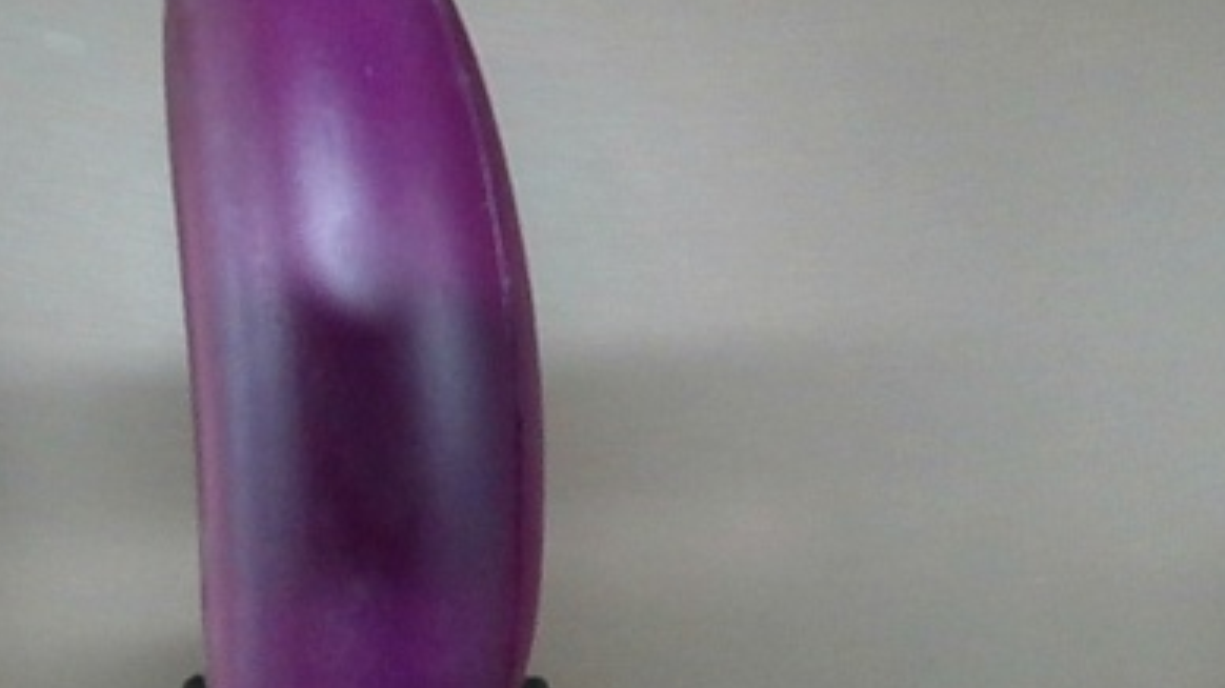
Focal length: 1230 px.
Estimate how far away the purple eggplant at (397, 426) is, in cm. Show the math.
True span ≈ 3.7 cm
Endpoints: (198, 434), (539, 422)
Span in the image = √((539 - 198)² + (434 - 422)²) = 341 px
Depth = focal length × true span / span in the image = 1230 × 3.7 / 341 = 13.3 cm
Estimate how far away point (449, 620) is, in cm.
12.9
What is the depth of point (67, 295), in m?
0.249
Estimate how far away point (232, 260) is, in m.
0.127
